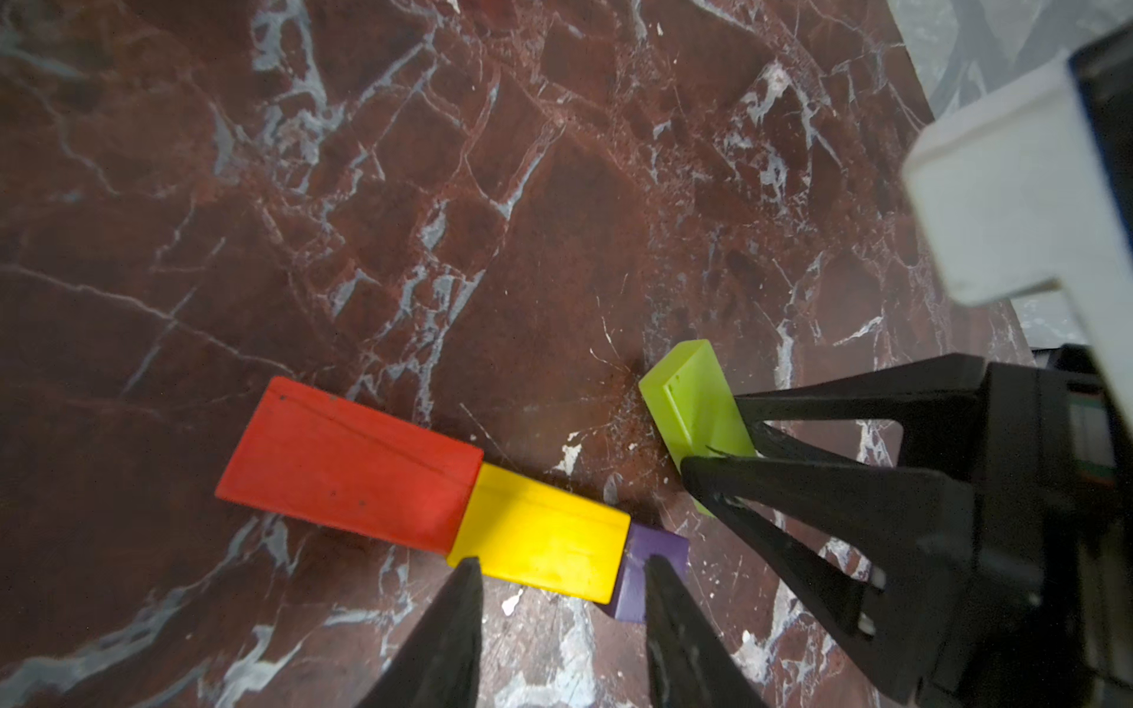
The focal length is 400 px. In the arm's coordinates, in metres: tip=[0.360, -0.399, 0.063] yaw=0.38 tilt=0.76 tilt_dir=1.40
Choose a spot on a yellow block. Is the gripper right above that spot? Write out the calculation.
Yellow block: at (544, 539)
Where the gripper would land: (516, 540)
Offset right in the picture: about 0.009 m
Offset up in the picture: about -0.001 m
Picture right, in the arm's axes = (cos(yaw), sin(yaw)) = (cos(0.38), sin(0.38)) = (0.929, 0.371)
Picture up, in the arm's axes = (-sin(yaw), cos(yaw)) = (-0.371, 0.929)
Move = offset right * picture right + offset up * picture up = 0.009 * (0.929, 0.371) + (-0.001) * (-0.371, 0.929) = (0.009, 0.002) m
Goal = tip + move = (0.360, -0.399) + (0.009, 0.002) = (0.369, -0.397) m
Length of the move = sqrt(0.009^2 + 0.002^2) = 0.009 m
Lined up (within 0.02 m)? 0.009 < 0.02, so yes
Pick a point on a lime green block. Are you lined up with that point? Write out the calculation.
Lime green block: at (686, 392)
Where the gripper would land: (516, 540)
Offset right in the picture: about 0.061 m
Offset up in the picture: about 0.045 m
Picture right, in the arm's axes = (cos(yaw), sin(yaw)) = (cos(0.38), sin(0.38)) = (0.929, 0.371)
Picture up, in the arm's axes = (-sin(yaw), cos(yaw)) = (-0.371, 0.929)
Move = offset right * picture right + offset up * picture up = 0.061 * (0.929, 0.371) + 0.045 * (-0.371, 0.929) = (0.040, 0.064) m
Goal = tip + move = (0.360, -0.399) + (0.040, 0.064) = (0.400, -0.335) m
Length of the move = sqrt(0.040^2 + 0.064^2) = 0.075 m
Lined up (within 0.02 m)? 0.075 >= 0.02, so no
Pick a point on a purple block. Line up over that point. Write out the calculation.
Purple block: at (647, 541)
Where the gripper would land: (516, 540)
Offset right in the picture: about 0.050 m
Offset up in the picture: about -0.007 m
Picture right, in the arm's axes = (cos(yaw), sin(yaw)) = (cos(0.38), sin(0.38)) = (0.929, 0.371)
Picture up, in the arm's axes = (-sin(yaw), cos(yaw)) = (-0.371, 0.929)
Move = offset right * picture right + offset up * picture up = 0.050 * (0.929, 0.371) + (-0.007) * (-0.371, 0.929) = (0.049, 0.012) m
Goal = tip + move = (0.360, -0.399) + (0.049, 0.012) = (0.409, -0.387) m
Length of the move = sqrt(0.049^2 + 0.012^2) = 0.050 m
Lined up before the move (within 0.02 m)? 0.050 >= 0.02, so no
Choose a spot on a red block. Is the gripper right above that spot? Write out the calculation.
Red block: at (328, 463)
Where the gripper would land: (516, 540)
Offset right in the picture: about -0.054 m
Offset up in the picture: about 0.025 m
Picture right, in the arm's axes = (cos(yaw), sin(yaw)) = (cos(0.38), sin(0.38)) = (0.929, 0.371)
Picture up, in the arm's axes = (-sin(yaw), cos(yaw)) = (-0.371, 0.929)
Move = offset right * picture right + offset up * picture up = -0.054 * (0.929, 0.371) + 0.025 * (-0.371, 0.929) = (-0.059, 0.003) m
Goal = tip + move = (0.360, -0.399) + (-0.059, 0.003) = (0.301, -0.396) m
Length of the move = sqrt((-0.059)^2 + 0.003^2) = 0.059 m
Lined up (within 0.02 m)? 0.059 >= 0.02, so no
